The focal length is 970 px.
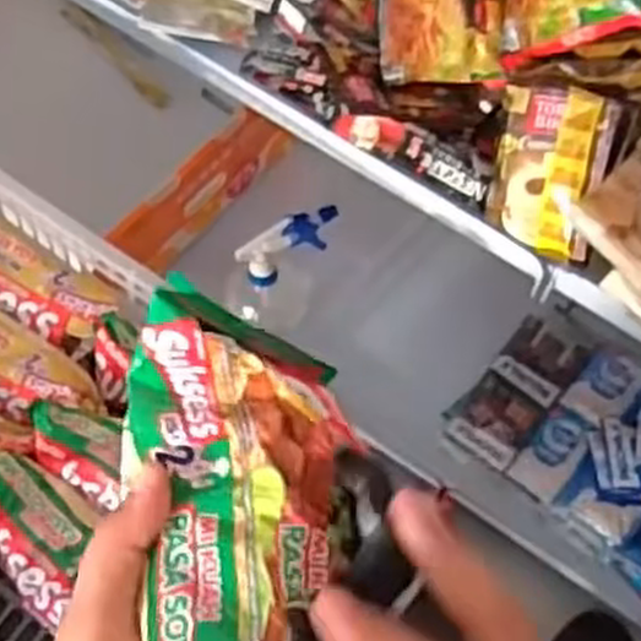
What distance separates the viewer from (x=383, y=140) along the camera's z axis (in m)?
0.722

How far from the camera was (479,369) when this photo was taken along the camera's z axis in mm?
1063

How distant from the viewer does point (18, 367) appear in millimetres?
674

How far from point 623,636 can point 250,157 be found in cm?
66.8

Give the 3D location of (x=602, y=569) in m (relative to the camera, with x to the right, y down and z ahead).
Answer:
(0.287, 0.254, 0.971)

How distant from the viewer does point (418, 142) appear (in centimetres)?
71.9

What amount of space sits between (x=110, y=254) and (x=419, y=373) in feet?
1.561

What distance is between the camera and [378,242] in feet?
3.697

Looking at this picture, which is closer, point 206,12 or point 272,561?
point 272,561

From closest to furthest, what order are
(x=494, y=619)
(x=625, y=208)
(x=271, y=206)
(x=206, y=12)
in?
(x=494, y=619)
(x=625, y=208)
(x=206, y=12)
(x=271, y=206)

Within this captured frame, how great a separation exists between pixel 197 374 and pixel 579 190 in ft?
1.367

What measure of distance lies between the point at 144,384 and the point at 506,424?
0.759 metres

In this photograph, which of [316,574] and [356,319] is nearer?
[316,574]

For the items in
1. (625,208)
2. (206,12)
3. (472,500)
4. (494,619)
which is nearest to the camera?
(494,619)

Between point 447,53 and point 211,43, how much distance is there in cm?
20.1

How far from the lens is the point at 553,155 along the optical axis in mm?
677

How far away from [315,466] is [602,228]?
0.376 metres

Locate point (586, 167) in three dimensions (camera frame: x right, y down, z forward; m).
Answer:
(0.181, -0.103, 0.667)

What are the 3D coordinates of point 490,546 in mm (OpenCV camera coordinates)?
(187, 247, 1047)

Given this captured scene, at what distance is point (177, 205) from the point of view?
1058 millimetres

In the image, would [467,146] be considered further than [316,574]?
Yes

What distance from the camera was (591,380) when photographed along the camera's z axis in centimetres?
105.2

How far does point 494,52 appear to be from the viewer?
0.709 metres
